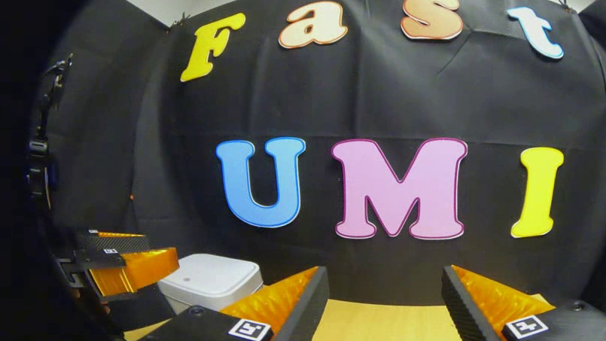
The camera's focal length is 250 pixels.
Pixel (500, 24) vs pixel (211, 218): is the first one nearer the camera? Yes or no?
yes

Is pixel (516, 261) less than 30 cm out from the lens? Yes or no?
no

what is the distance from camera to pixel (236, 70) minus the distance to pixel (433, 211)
21.3 cm farther.

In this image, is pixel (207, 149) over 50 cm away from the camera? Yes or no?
yes

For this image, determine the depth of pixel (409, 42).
Close to 52.2 cm.

